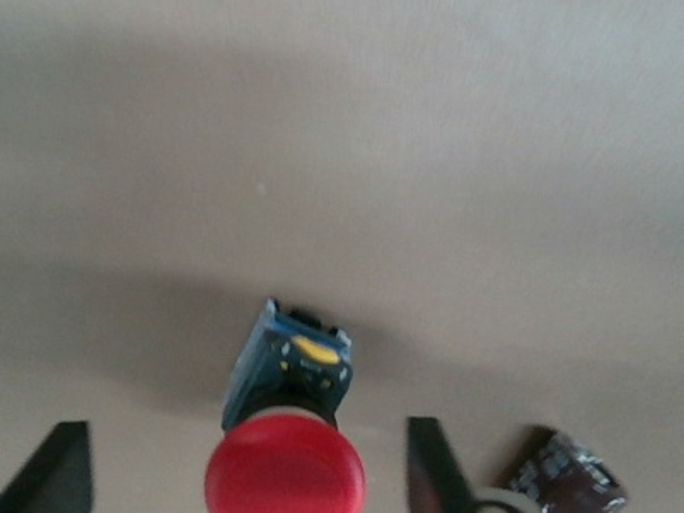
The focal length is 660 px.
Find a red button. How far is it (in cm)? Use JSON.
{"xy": [284, 484], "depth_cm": 15.4}
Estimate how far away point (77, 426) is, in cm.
14.9
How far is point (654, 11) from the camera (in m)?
0.205
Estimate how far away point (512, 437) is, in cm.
23.8
